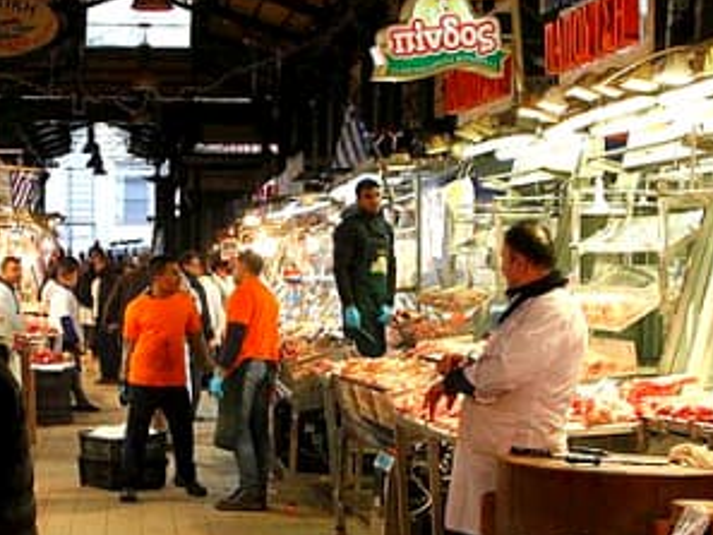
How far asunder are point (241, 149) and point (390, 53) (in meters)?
28.9

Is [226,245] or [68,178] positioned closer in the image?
[226,245]

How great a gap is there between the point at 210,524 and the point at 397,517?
3.17 meters

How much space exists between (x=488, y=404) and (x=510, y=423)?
14 cm

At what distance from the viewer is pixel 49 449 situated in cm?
1812

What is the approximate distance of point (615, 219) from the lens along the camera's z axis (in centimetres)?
1298

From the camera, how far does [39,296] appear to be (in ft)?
96.2

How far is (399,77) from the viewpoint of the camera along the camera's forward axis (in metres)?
13.3

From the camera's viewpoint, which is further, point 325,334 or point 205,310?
point 205,310

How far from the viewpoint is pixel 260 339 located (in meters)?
14.5

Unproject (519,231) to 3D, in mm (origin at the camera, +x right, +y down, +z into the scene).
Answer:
(683, -151, 7803)

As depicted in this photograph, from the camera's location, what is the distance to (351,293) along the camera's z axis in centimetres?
1514

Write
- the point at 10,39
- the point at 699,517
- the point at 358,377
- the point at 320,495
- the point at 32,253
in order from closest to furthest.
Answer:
the point at 699,517
the point at 358,377
the point at 320,495
the point at 10,39
the point at 32,253

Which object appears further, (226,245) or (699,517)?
(226,245)

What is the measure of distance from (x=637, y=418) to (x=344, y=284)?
19.8 ft

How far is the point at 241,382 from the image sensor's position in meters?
14.3

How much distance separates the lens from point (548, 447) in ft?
25.6

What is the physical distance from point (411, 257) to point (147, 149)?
28.6m

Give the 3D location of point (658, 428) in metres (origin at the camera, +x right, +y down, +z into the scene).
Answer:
(1.48, 0.79, 9.14)

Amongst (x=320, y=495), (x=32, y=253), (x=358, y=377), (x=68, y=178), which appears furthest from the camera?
(x=68, y=178)

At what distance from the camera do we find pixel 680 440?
903 cm

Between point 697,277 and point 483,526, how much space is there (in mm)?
3980

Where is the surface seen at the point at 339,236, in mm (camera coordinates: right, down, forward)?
(-137, -252, 14981)
